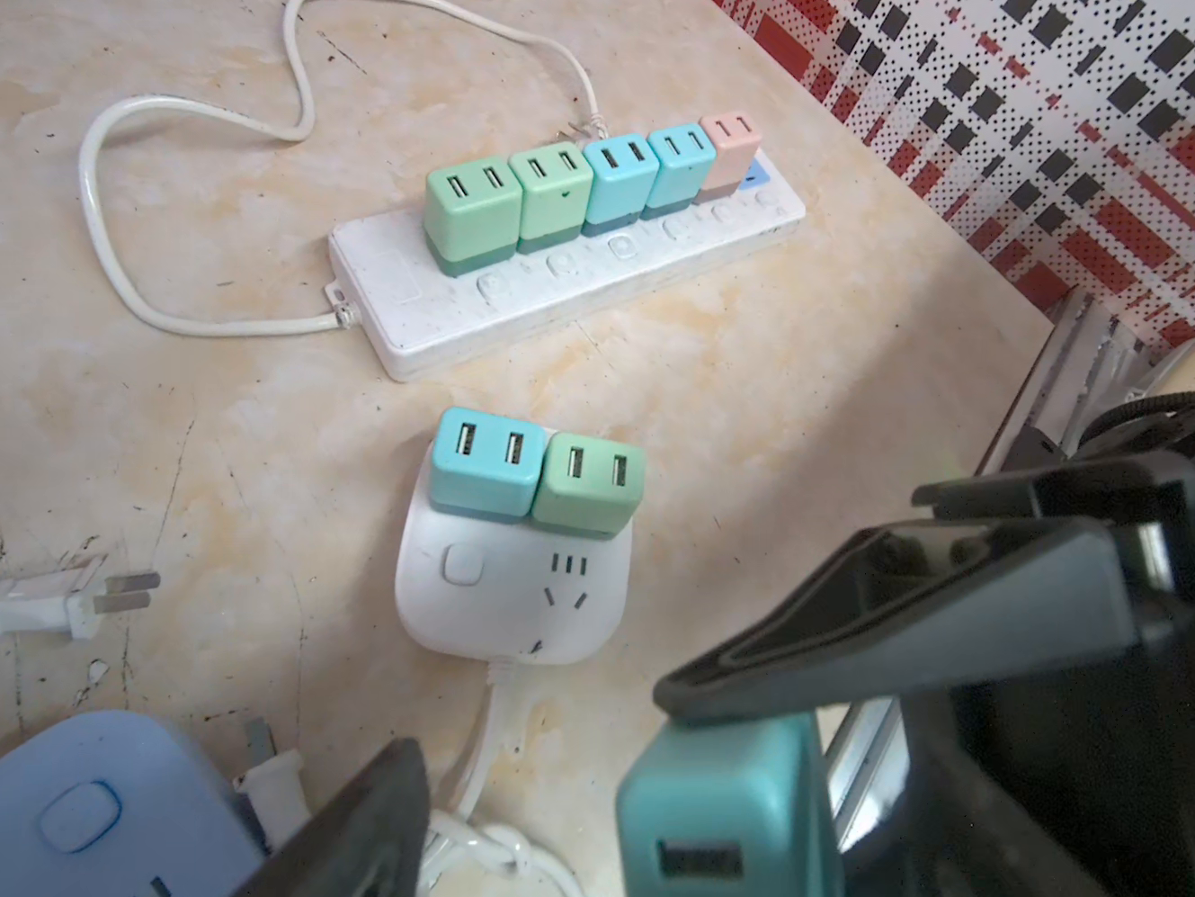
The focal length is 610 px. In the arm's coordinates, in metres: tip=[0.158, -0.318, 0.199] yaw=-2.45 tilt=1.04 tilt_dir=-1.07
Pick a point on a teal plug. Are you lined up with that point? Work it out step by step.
Teal plug: pixel (725, 848)
Going straight down, the gripper lands at: (663, 778)
Offset right in the image ≈ 0.007 m
Offset up in the image ≈ -0.009 m
Image right, in the arm's axes = (cos(yaw), sin(yaw)) = (cos(-2.45), sin(-2.45)) = (-0.770, -0.638)
Image up, in the arm's axes = (-sin(yaw), cos(yaw)) = (0.638, -0.770)
Move = offset right × image right + offset up × image up = 0.007 × (-0.770, -0.638) + (-0.009) × (0.638, -0.770) = (-0.011, 0.002) m
Goal = tip + move = (0.158, -0.318) + (-0.011, 0.002) = (0.147, -0.316) m
Length of the move = √((-0.011)² + 0.002²) = 0.011 m
Lined up (within 0.02 m)? 0.011 < 0.02, so yes
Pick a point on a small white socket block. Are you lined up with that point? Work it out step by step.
Small white socket block: pixel (512, 589)
Going straight down, the gripper lands at: (663, 778)
Offset right in the image ≈ -0.015 m
Offset up in the image ≈ 0.074 m
Image right, in the arm's axes = (cos(yaw), sin(yaw)) = (cos(-2.45), sin(-2.45)) = (-0.770, -0.638)
Image up, in the arm's axes = (-sin(yaw), cos(yaw)) = (0.638, -0.770)
Move = offset right × image right + offset up × image up = -0.015 × (-0.770, -0.638) + 0.074 × (0.638, -0.770) = (0.059, -0.047) m
Goal = tip + move = (0.158, -0.318) + (0.059, -0.047) = (0.217, -0.365) m
Length of the move = √(0.059² + (-0.047)²) = 0.075 m
Lined up (within 0.02 m)? 0.075 ≥ 0.02, so no
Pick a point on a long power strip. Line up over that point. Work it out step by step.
Long power strip: pixel (567, 306)
Going straight down, the gripper lands at: (663, 778)
Offset right in the image ≈ -0.004 m
Offset up in the image ≈ 0.226 m
Image right, in the arm's axes = (cos(yaw), sin(yaw)) = (cos(-2.45), sin(-2.45)) = (-0.770, -0.638)
Image up, in the arm's axes = (-sin(yaw), cos(yaw)) = (0.638, -0.770)
Move = offset right × image right + offset up × image up = -0.004 × (-0.770, -0.638) + 0.226 × (0.638, -0.770) = (0.147, -0.171) m
Goal = tip + move = (0.158, -0.318) + (0.147, -0.171) = (0.305, -0.489) m
Length of the move = √(0.147² + (-0.171)²) = 0.225 m
Lined up before the move (within 0.02 m)? 0.225 ≥ 0.02, so no
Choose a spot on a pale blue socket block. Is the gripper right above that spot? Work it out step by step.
Pale blue socket block: pixel (26, 848)
Going straight down, the gripper lands at: (663, 778)
Offset right in the image ≈ -0.146 m
Offset up in the image ≈ -0.010 m
Image right, in the arm's axes = (cos(yaw), sin(yaw)) = (cos(-2.45), sin(-2.45)) = (-0.770, -0.638)
Image up, in the arm's axes = (-sin(yaw), cos(yaw)) = (0.638, -0.770)
Move = offset right × image right + offset up × image up = -0.146 × (-0.770, -0.638) + (-0.010) × (0.638, -0.770) = (0.106, 0.101) m
Goal = tip + move = (0.158, -0.318) + (0.106, 0.101) = (0.264, -0.217) m
Length of the move = √(0.106² + 0.101²) = 0.146 m
Lined up (within 0.02 m)? 0.146 ≥ 0.02, so no
